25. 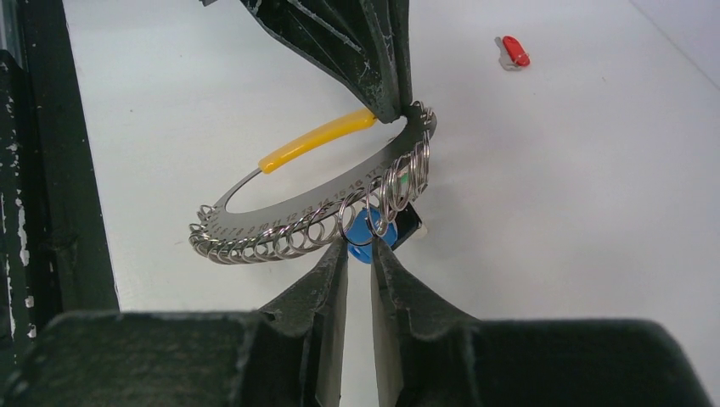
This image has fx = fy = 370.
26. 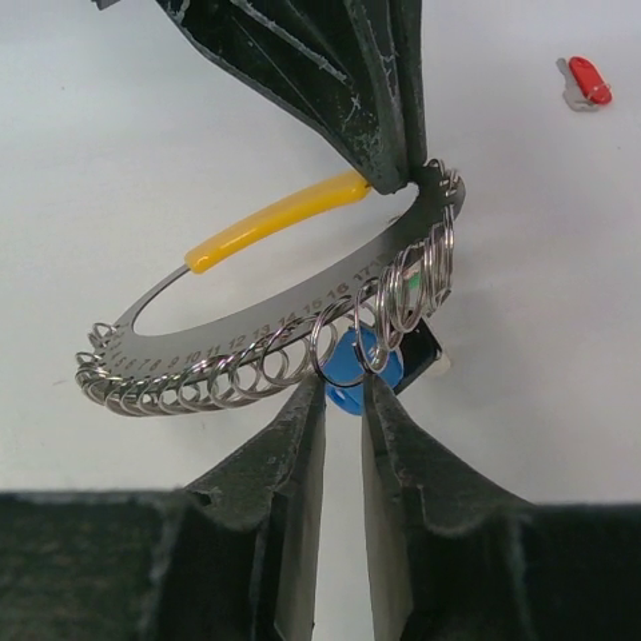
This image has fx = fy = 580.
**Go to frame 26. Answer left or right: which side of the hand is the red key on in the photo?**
right

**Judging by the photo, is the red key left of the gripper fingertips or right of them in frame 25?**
right

